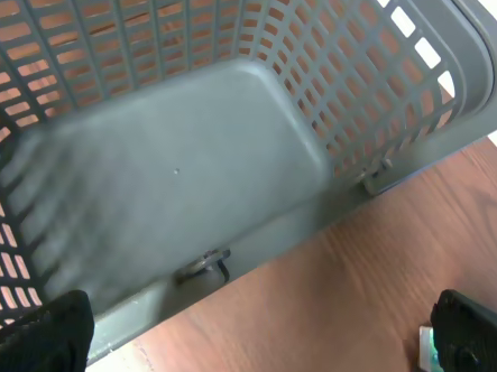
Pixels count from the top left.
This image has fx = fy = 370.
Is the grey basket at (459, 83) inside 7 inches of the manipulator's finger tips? no
